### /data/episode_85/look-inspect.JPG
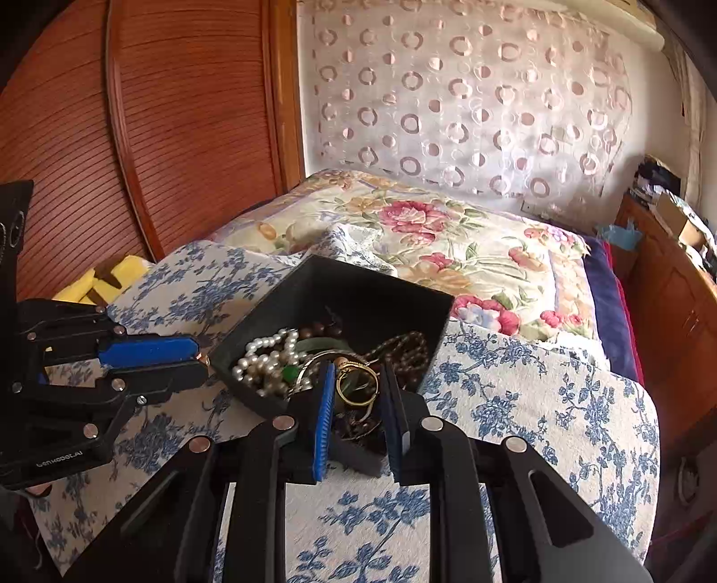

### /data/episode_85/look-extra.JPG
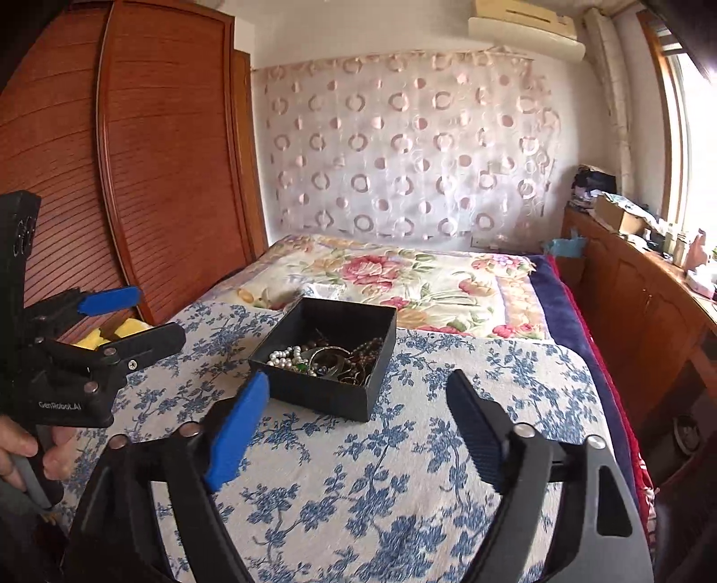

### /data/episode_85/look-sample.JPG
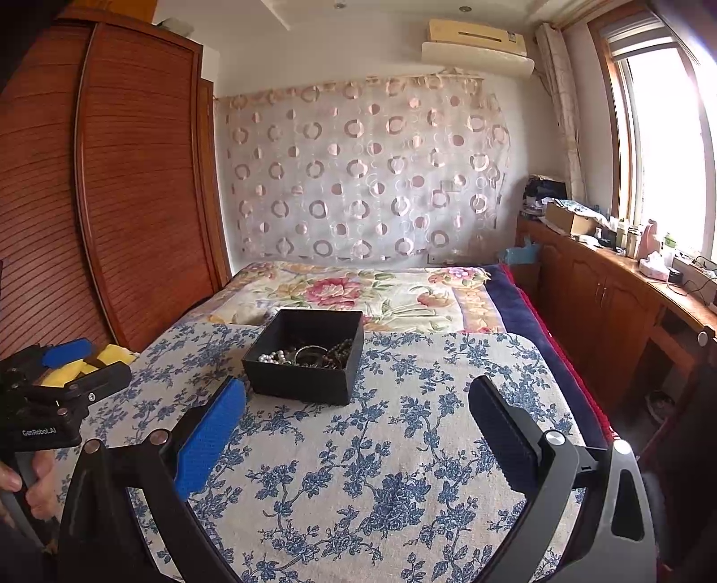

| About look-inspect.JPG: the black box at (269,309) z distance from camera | 21 centimetres |
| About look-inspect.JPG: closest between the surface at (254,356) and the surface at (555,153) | the surface at (254,356) |
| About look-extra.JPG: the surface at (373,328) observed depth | 34 centimetres |
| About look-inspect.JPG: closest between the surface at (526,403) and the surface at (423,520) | the surface at (423,520) |
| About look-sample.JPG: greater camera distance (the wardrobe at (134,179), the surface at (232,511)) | the wardrobe at (134,179) |
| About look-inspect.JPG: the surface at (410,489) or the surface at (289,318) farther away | the surface at (289,318) |
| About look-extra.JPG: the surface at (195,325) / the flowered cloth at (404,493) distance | 42 centimetres |
